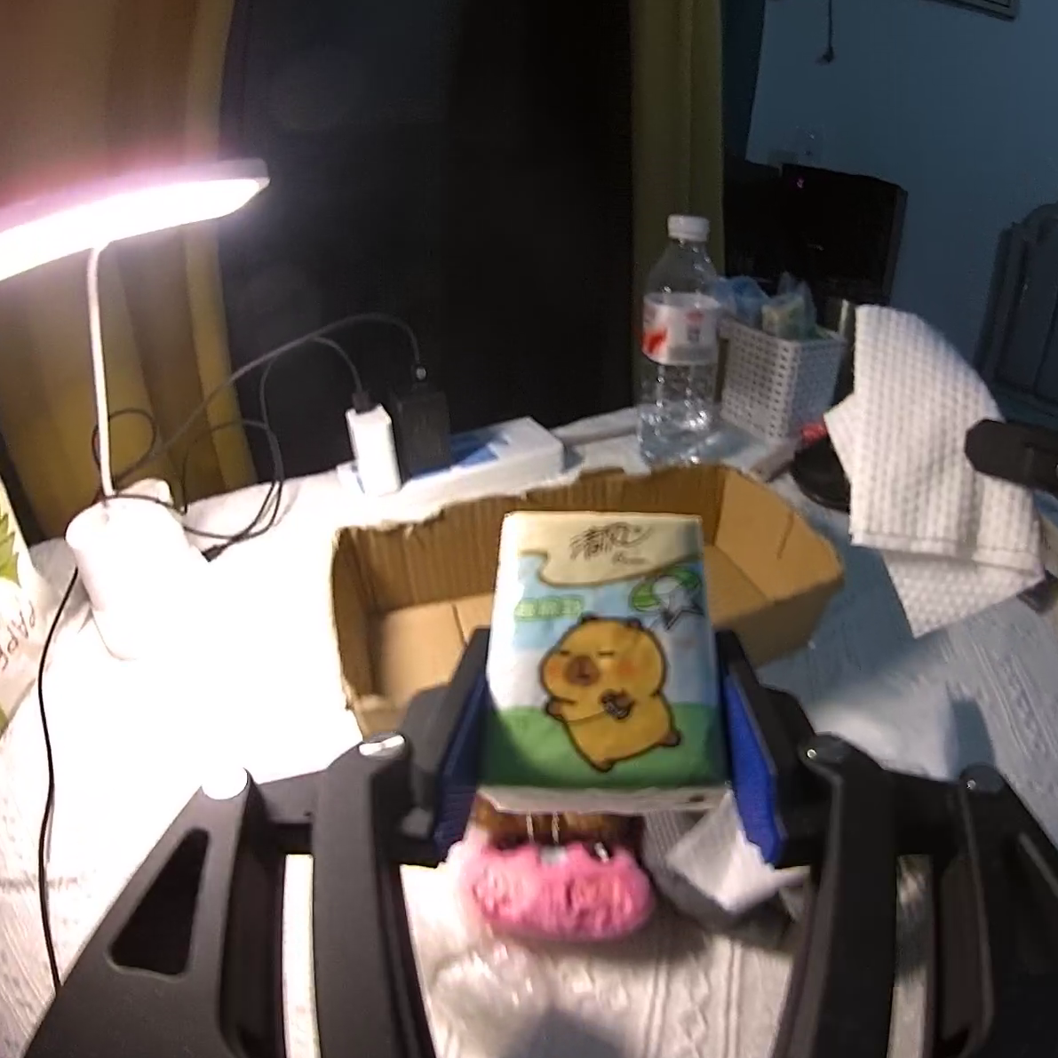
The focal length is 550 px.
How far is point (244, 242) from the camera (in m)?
0.558
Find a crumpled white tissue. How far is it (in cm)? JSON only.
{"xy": [720, 860], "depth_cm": 17.5}
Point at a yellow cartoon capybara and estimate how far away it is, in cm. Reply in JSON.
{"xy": [600, 647], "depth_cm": 10.2}
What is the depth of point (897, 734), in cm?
24.7
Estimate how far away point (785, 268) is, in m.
1.696
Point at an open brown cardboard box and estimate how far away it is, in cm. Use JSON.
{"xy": [428, 575], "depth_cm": 31.4}
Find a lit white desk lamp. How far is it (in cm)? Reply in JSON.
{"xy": [133, 575], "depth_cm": 26.7}
